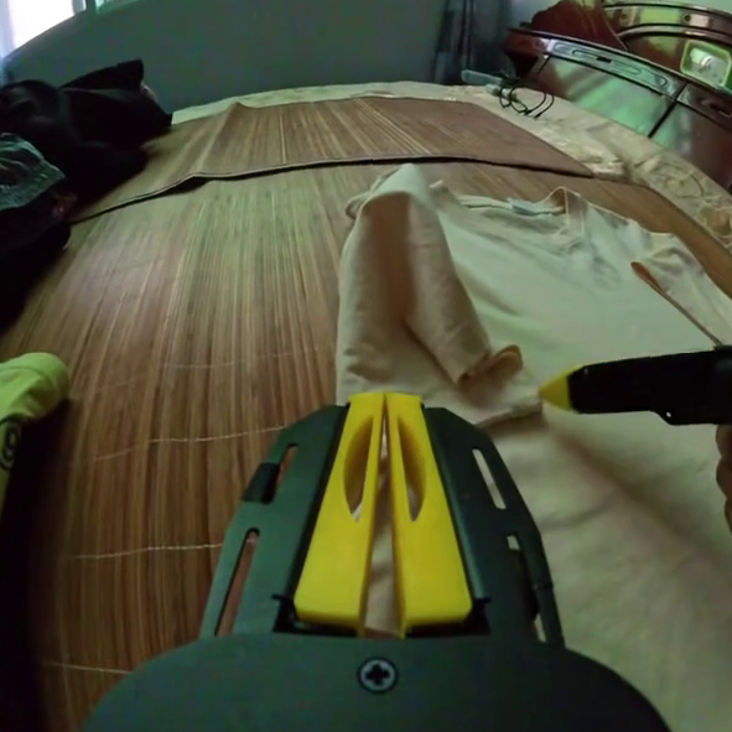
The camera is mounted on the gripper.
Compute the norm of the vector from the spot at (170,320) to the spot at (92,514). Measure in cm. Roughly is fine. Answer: Approximately 31 centimeters.
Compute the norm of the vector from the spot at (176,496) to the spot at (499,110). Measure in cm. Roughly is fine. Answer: Approximately 237 centimeters.
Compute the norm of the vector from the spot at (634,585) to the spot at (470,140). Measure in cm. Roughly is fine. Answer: Approximately 140 centimeters.
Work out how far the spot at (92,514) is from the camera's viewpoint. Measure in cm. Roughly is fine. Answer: Approximately 31 centimeters.
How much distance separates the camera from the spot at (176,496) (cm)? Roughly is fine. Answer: Approximately 33 centimeters.
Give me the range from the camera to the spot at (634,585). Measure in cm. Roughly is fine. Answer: Approximately 26 centimeters.
